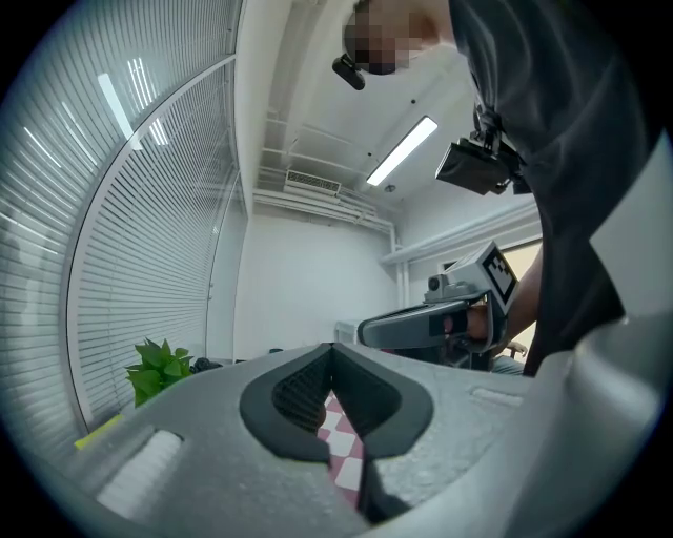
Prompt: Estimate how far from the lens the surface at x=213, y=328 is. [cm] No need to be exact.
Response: 116 cm

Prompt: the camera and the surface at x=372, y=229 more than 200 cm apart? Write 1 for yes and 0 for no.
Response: 1

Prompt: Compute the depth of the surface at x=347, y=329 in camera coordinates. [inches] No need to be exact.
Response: 100 in

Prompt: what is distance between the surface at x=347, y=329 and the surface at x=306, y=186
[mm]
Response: 2439 mm

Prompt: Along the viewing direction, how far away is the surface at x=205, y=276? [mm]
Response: 1007 mm

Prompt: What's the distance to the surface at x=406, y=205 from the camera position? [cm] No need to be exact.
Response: 318 cm

